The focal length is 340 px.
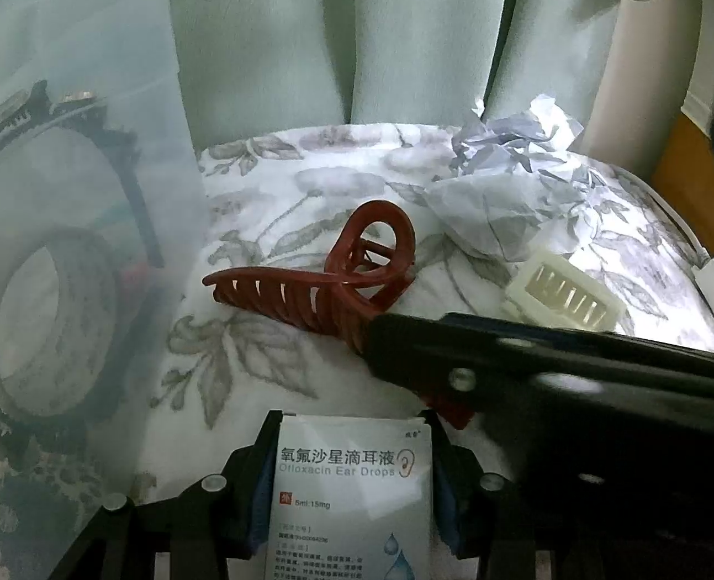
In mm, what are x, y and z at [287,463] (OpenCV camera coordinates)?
(-19, 48, 85)

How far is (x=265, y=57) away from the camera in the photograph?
0.208 m

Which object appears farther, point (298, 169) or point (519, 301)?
point (298, 169)

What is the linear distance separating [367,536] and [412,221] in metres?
0.162

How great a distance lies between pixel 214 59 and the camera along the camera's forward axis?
0.196 m

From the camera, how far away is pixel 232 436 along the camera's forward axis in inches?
4.45

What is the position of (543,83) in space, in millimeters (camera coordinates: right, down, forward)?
(157, -181, 218)

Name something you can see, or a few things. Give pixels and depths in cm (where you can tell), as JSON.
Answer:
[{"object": "box", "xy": [350, 533], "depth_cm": 7.1}, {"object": "quilt", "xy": [295, 351], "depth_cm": 13.8}, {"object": "container", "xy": [47, 229]}]

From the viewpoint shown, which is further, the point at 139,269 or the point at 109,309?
the point at 139,269

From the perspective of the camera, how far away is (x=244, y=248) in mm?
182

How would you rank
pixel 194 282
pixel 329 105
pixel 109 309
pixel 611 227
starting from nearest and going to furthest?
pixel 109 309, pixel 194 282, pixel 611 227, pixel 329 105

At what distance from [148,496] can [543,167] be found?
0.738 ft

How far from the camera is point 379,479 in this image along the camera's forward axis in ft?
0.264

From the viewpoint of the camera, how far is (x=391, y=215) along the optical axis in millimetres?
133

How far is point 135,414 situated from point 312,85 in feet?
0.826

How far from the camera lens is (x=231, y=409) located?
0.395 feet

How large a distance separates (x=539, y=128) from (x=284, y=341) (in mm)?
171

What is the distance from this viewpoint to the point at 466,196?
0.149 metres
